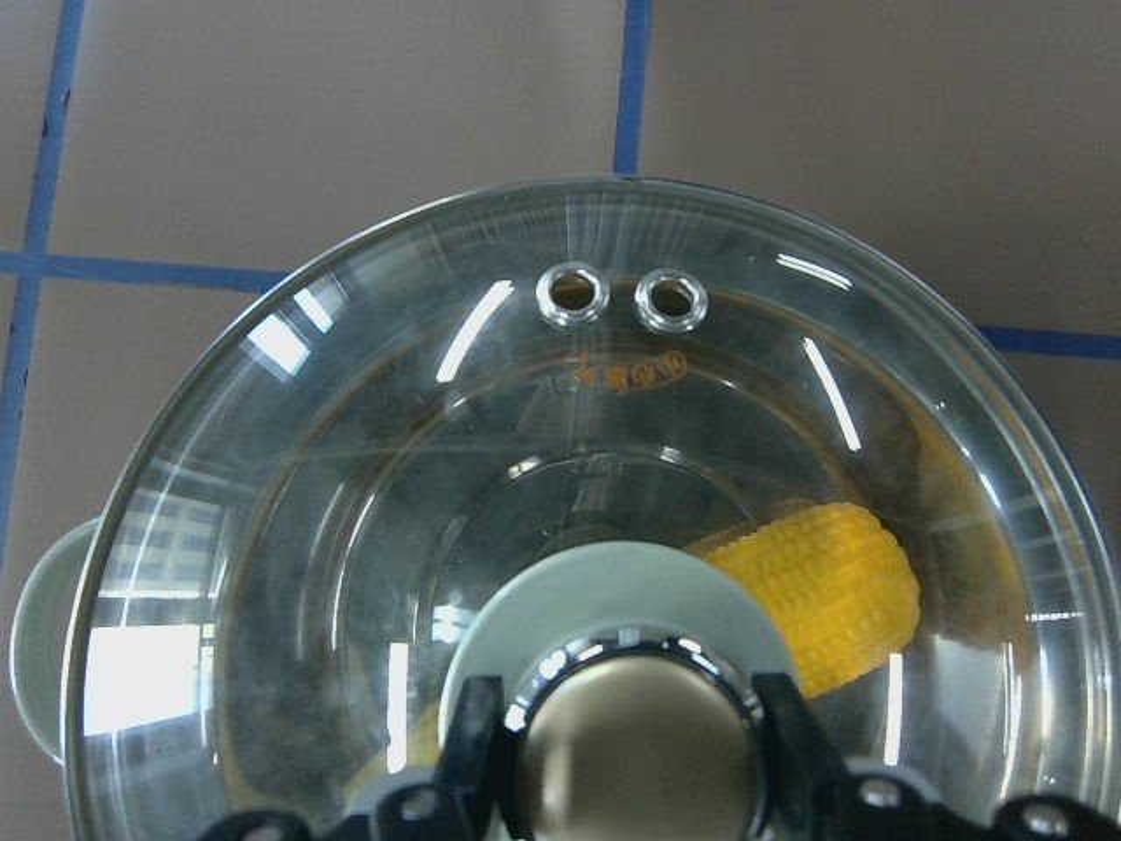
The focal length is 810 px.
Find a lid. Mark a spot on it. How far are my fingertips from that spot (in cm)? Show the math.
Where the fingertips would meet: pixel (625, 719), depth ~ 16.0 cm
Lid: pixel (519, 375), depth ~ 23.6 cm
Ahead = object depth - fingertip depth = 23.6 - 16.0 = 7.6 cm
Right of the fingertips ~ -2.6 cm
Down from the fingertips ~ -7.2 cm
Straight-line distance = sqrt(ahead**2 + right**2 + down**2) = sqrt(7.6**2 + (-2.6)**2 + (-7.2)**2) = 10.8 cm
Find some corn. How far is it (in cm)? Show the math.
Location: (831, 577)
Edge pixels: (780, 521), (882, 661)
Size in pixels = sqrt((882 - 780)**2 + (661 - 521)**2) = 173 px
Real size ~ 4.7 cm
Distance = focal length * real size / size in pixels = 810 * 4.7 / 173 = 22.0 cm
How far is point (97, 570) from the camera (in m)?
0.18
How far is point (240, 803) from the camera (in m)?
0.20
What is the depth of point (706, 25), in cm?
34.5
